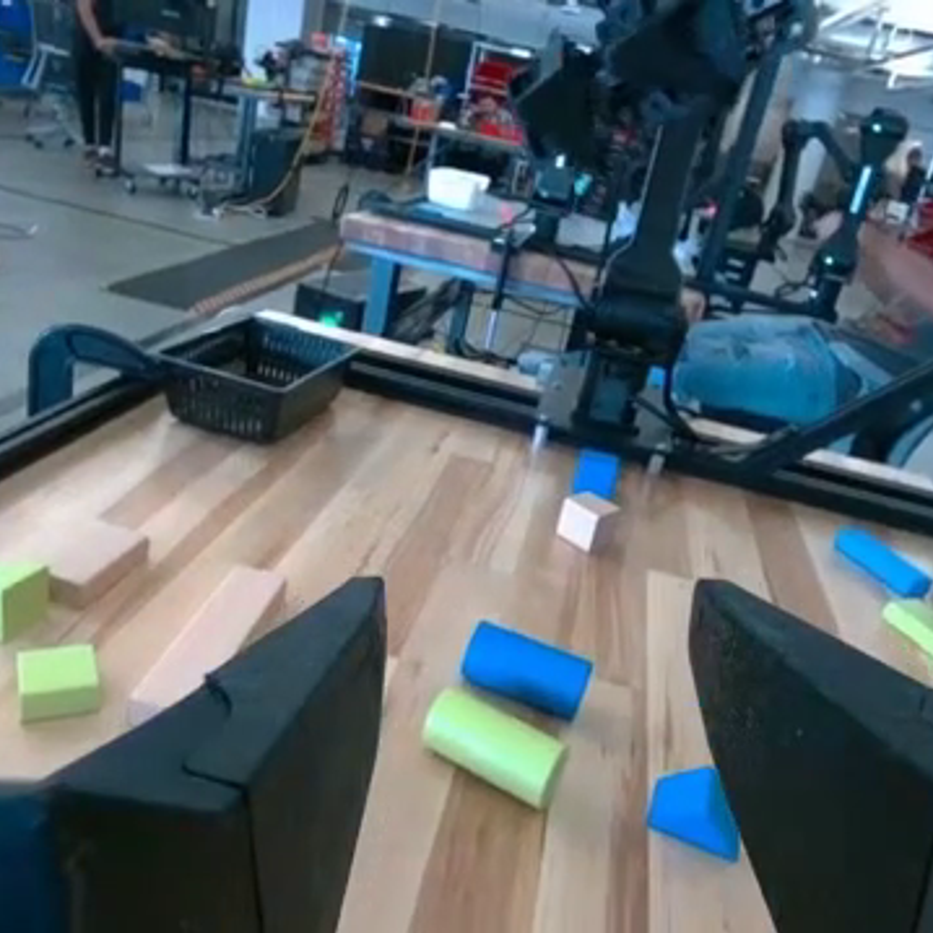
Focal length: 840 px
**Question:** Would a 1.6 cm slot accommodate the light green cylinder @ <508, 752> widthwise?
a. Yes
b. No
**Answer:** b. No

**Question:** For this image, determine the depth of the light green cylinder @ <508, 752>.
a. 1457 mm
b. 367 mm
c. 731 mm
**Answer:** b. 367 mm

